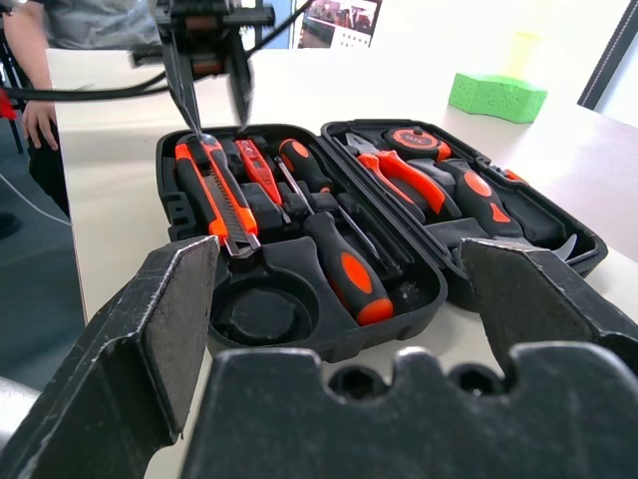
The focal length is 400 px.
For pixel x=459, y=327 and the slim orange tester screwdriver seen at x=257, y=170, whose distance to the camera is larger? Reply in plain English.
Of pixel x=459, y=327 and the slim orange tester screwdriver seen at x=257, y=170, the more distant from the viewpoint is the slim orange tester screwdriver seen at x=257, y=170.
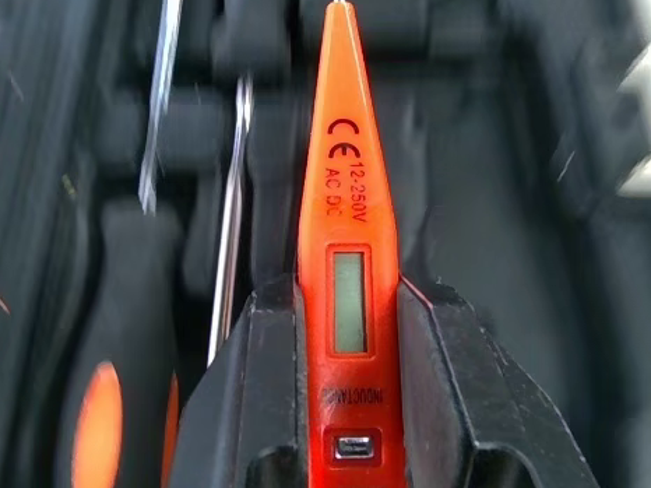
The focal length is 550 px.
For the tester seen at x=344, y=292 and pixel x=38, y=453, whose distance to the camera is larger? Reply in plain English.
Of the tester seen at x=344, y=292 and pixel x=38, y=453, the more distant from the viewpoint is pixel x=38, y=453.
